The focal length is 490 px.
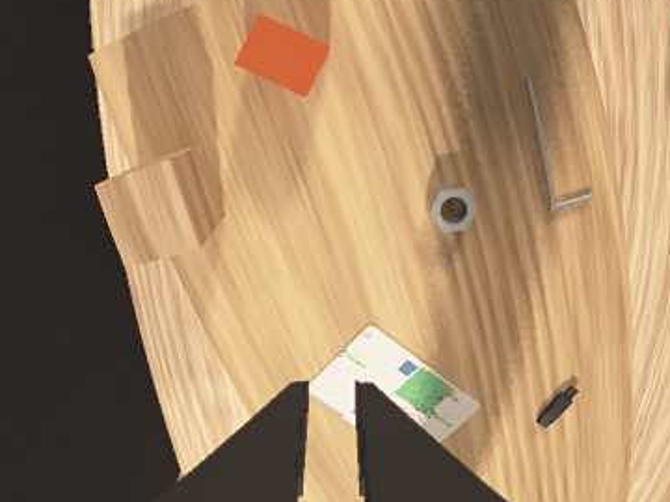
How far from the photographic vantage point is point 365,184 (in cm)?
21.6

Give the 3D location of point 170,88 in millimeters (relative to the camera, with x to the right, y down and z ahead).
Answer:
(-73, -72, 200)

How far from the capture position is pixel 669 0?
0.604 ft

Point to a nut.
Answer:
(460, 216)

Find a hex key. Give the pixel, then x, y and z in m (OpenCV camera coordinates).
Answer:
(544, 157), at (0.097, -0.043, 0.209)

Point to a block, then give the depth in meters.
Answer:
(160, 207), 0.171 meters

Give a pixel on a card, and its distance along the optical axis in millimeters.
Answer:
(397, 378), 249 millimeters

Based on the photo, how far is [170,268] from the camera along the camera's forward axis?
22.9 centimetres

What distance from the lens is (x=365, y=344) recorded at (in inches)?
9.52

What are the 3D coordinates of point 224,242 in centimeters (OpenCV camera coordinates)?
(-5.2, -0.4, 22.4)

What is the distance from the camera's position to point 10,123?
22.51 inches

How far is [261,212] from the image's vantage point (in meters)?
0.22

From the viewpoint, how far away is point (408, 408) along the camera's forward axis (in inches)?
10.07

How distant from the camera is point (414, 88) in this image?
20.2 centimetres
